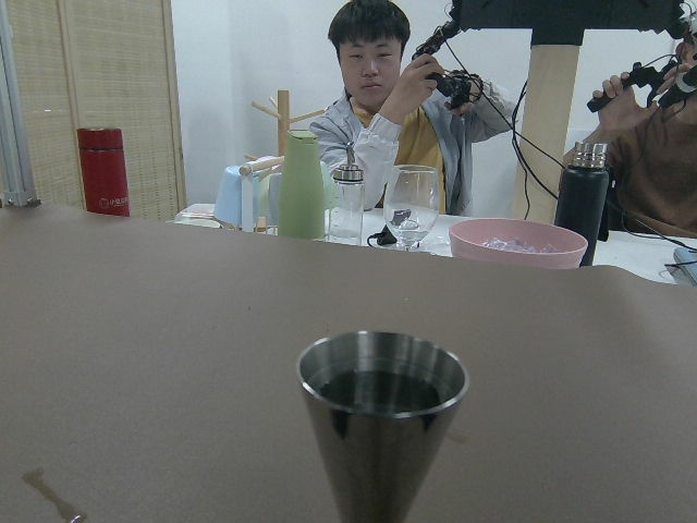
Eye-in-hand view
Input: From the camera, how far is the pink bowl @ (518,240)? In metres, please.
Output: Around 0.831 m.
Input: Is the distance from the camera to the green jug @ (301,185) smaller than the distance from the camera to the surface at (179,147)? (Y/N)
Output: Y.
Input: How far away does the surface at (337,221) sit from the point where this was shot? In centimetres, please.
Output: Around 88.9 cm.
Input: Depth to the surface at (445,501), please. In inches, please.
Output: Around 9.7 in.
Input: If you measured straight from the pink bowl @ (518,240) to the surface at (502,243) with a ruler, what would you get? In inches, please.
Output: Around 2.1 in.
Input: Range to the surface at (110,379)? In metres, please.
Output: Around 0.339 m.
